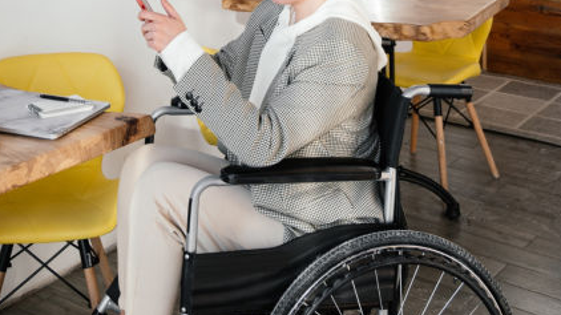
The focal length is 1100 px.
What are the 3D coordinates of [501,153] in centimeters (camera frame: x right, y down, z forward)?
(88, -2, 440)

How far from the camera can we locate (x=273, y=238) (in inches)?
88.6

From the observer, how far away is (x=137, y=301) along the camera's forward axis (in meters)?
2.25

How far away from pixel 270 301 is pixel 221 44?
71.6 inches

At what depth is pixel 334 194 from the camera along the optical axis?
7.37 feet

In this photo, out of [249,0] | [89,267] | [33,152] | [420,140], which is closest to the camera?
[33,152]

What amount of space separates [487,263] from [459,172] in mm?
826

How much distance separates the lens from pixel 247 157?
209 centimetres

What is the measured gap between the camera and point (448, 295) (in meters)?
3.21

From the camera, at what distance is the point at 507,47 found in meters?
5.47

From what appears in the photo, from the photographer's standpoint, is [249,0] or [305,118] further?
[249,0]

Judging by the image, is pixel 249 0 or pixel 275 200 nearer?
pixel 275 200

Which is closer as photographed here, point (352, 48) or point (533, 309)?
point (352, 48)

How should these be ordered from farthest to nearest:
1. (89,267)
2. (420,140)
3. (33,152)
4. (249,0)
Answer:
1. (420,140)
2. (249,0)
3. (89,267)
4. (33,152)

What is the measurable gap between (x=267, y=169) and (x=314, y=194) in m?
0.18

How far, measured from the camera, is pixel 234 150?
2.09 meters

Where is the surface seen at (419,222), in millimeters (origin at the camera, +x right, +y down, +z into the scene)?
(462, 216, 3694)

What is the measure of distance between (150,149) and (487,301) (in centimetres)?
82

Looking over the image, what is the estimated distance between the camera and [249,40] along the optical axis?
8.55 ft

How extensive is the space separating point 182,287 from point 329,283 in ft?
0.94

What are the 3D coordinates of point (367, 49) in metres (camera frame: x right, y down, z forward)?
(0.18, -0.22, 2.24)

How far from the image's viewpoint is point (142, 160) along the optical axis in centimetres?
247

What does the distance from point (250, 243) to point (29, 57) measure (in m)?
0.98
